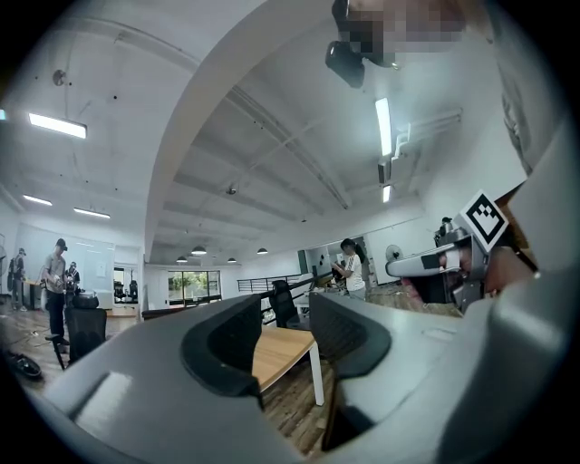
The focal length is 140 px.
Input: Which is more close to camera, the spot at (391, 256) or the spot at (302, 218)? Use a full sentence.
Output: Looking at the spot at (391, 256) and the spot at (302, 218), what sits nearer the lens is the spot at (391, 256).
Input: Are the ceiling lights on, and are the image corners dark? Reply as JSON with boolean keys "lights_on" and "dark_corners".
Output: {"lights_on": true, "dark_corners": true}
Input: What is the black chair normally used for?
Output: Sitting on
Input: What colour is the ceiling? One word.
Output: White
Input: Report the depth value at the spot seen at (277, 349). Use a full sentence.
Output: From the viewpoint of this photo, the spot seen at (277, 349) is 0.77 m away.
